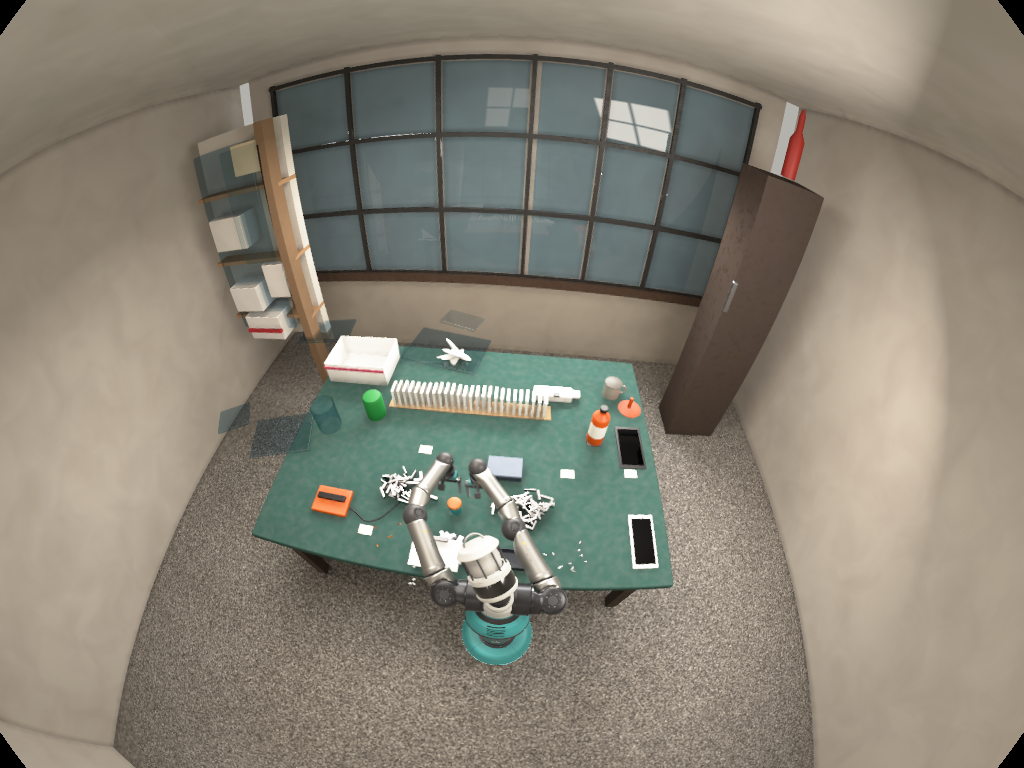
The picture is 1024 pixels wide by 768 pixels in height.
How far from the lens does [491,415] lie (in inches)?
85.68

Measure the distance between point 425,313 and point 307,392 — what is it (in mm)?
1413

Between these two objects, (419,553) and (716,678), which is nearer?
(419,553)

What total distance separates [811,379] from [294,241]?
388.8 centimetres

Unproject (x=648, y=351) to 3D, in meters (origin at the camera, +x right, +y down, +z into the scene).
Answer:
(1.421, -0.338, 3.702)

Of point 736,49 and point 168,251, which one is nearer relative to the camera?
point 736,49

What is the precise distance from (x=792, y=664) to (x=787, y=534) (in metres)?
1.05

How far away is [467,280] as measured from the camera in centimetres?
322.5

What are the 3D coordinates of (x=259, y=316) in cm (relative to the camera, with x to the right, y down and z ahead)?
(-197.3, -52.7, 242.4)

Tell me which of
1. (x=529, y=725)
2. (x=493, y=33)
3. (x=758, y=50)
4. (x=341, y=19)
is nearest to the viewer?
(x=758, y=50)

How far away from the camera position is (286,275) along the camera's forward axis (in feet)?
7.25

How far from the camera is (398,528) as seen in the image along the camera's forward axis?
5.364 ft

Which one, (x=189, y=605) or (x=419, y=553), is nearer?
(x=419, y=553)

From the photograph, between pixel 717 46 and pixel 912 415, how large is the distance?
7.368 feet

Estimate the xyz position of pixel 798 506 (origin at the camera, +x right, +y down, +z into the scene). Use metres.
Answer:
(2.197, 0.939, 2.165)

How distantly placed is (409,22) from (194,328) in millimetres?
2784

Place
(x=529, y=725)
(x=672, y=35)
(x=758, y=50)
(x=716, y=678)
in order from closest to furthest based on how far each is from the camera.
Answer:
(x=758, y=50) < (x=672, y=35) < (x=529, y=725) < (x=716, y=678)

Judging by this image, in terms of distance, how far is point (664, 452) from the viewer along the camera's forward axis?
2939 millimetres

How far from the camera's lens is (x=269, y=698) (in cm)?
136.2

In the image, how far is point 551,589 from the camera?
1.10 m

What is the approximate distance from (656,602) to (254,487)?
10.286 ft

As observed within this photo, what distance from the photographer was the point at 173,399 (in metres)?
2.12

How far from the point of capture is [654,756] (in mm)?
1271
